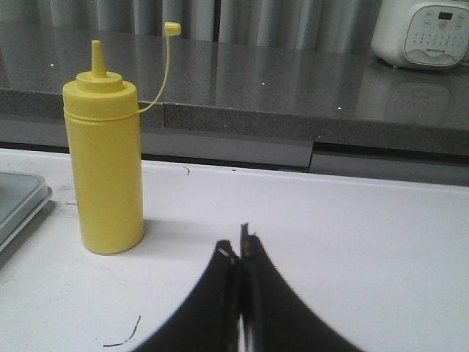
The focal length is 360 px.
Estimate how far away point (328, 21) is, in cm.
106.7
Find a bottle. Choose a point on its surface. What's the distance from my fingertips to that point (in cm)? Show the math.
Where the fingertips would meet: at (241, 266), depth ≈ 11.7 cm
Bottle: at (101, 114), depth ≈ 29.7 cm
Forward = object depth − fingertip depth = 29.7 − 11.7 = 18.0 cm
Right of the fingertips ≈ -11.0 cm
Down from the fingertips ≈ -7.6 cm
Total distance = √(forward² + right² + down²) = √(18.0² + (-11.0)² + (-7.6)²) = 22.4 cm
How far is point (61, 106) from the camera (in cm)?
51.9
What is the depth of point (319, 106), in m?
0.56
